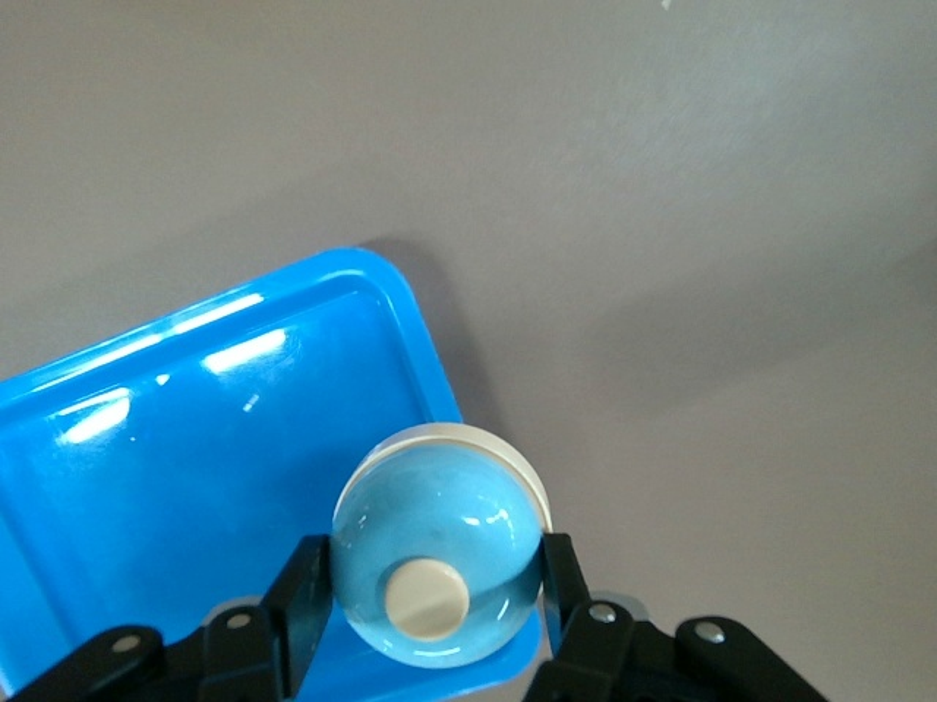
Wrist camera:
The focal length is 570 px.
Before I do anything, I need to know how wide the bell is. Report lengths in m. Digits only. 0.052
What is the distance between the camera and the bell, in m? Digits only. 0.127
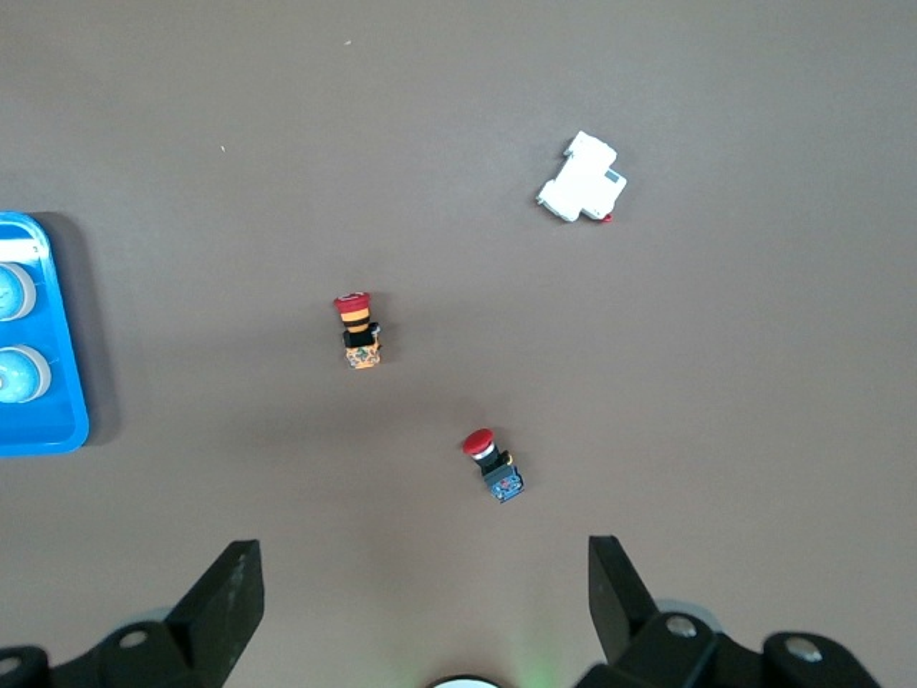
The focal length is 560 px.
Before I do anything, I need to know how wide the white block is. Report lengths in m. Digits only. 0.062
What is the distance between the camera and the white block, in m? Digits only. 0.537
